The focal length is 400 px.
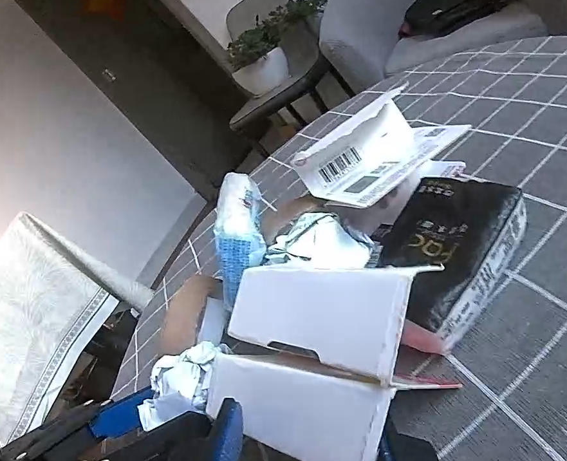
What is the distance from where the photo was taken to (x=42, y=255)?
0.675 metres

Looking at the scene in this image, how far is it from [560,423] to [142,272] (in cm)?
230.4

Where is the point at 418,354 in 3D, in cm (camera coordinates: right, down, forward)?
(4.9, 4.4, 13.3)

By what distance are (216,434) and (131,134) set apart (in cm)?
250.6

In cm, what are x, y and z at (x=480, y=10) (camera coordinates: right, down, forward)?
(54.4, -66.9, 91.8)

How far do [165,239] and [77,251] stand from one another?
1.645 meters

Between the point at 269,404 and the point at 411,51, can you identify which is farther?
the point at 411,51

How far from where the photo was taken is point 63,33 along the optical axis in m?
2.032

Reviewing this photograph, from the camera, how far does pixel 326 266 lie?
17.1cm

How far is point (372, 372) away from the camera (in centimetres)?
9.0

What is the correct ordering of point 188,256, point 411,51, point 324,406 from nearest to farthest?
1. point 324,406
2. point 188,256
3. point 411,51

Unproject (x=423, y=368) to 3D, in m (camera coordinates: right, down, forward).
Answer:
(0.050, 0.048, 0.127)

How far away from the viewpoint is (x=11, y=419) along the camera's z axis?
0.549m

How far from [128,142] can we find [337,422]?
248.2cm

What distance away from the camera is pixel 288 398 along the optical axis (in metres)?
0.108

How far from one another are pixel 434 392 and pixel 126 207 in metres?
2.310

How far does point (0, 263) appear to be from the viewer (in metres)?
0.621

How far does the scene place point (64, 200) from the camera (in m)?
1.943

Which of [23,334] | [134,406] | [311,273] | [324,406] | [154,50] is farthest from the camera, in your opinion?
[154,50]

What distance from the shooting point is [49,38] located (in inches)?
78.30

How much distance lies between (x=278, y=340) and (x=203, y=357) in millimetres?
60

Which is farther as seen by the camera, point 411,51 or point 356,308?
point 411,51

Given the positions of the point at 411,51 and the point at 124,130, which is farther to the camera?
the point at 124,130
